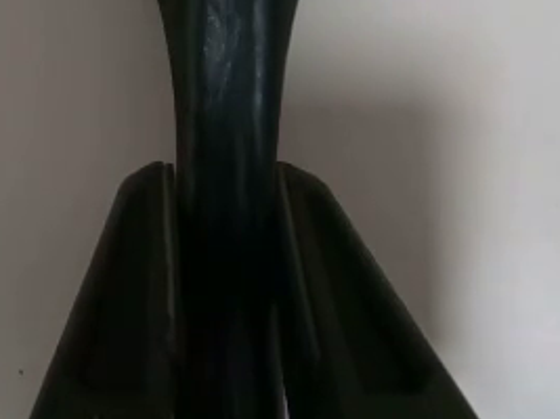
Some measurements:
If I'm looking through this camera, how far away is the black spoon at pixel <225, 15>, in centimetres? 9.6 centimetres
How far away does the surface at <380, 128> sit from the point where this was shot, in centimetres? 13.3 centimetres
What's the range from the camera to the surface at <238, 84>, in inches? 3.9 inches
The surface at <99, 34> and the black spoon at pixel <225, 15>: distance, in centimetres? 3.9 centimetres
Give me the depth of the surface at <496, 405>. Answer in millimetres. 142 millimetres
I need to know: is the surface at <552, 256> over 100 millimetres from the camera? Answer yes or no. yes
